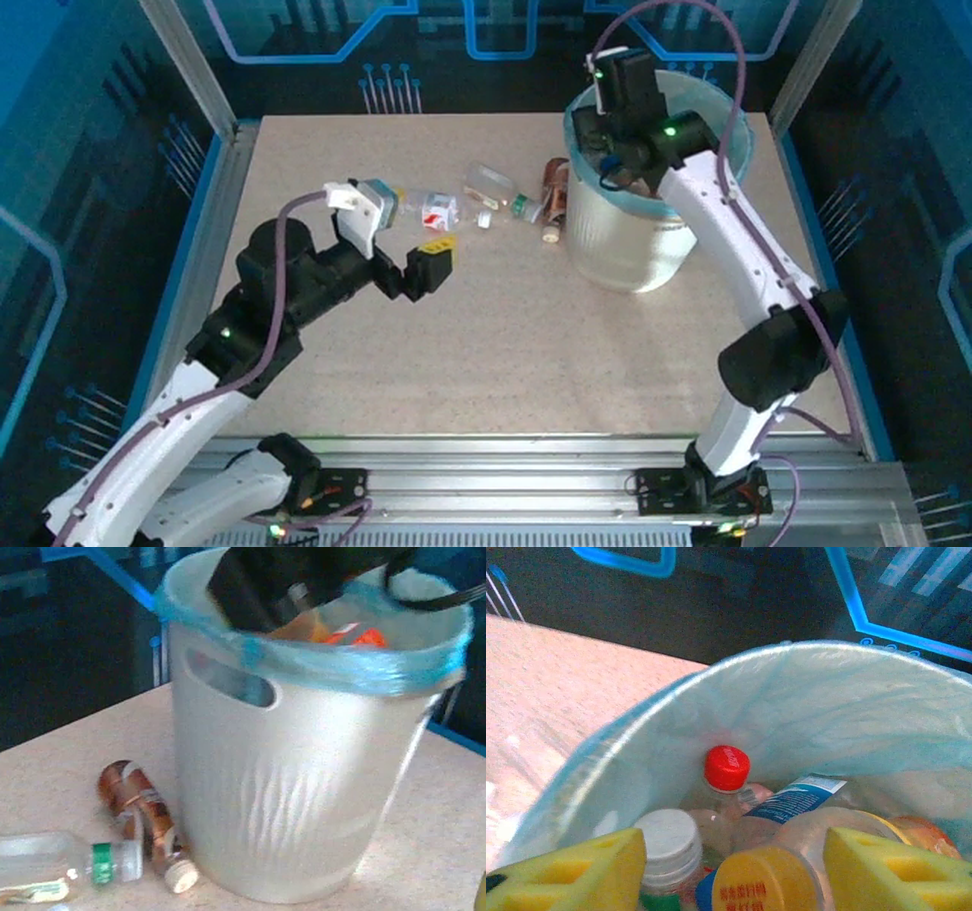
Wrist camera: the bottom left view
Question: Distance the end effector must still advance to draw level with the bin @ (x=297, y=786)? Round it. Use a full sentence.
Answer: The gripper's remaining advance to be level with the bin @ (x=297, y=786) is 27 centimeters.

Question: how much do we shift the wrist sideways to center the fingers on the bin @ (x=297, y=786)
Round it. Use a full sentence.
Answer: The lateral move that lines the hand up with the bin @ (x=297, y=786) is 6 centimeters right.

